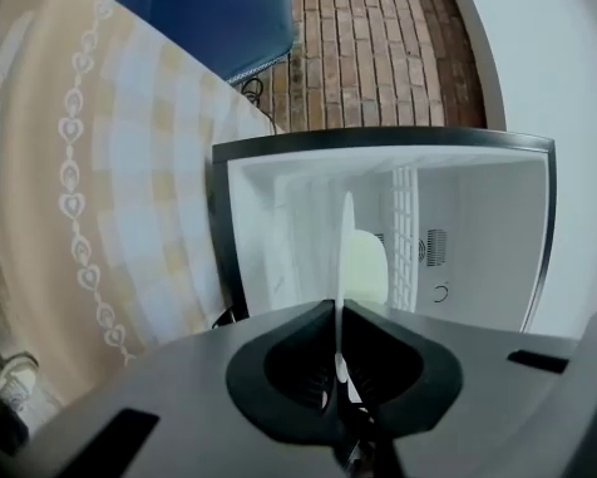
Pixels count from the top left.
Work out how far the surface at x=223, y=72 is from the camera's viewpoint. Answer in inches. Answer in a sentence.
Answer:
The surface at x=223, y=72 lies at roughly 12.6 in from the camera.
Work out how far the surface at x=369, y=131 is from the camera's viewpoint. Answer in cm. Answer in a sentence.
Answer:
The surface at x=369, y=131 is at a depth of 15.6 cm.
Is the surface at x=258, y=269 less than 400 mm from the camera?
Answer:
Yes
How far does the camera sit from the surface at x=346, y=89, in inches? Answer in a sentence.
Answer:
The z-distance from the camera to the surface at x=346, y=89 is 18.1 in.
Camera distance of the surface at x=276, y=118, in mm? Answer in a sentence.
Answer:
In this image, the depth of the surface at x=276, y=118 is roughly 534 mm.
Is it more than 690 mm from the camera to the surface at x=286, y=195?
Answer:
No
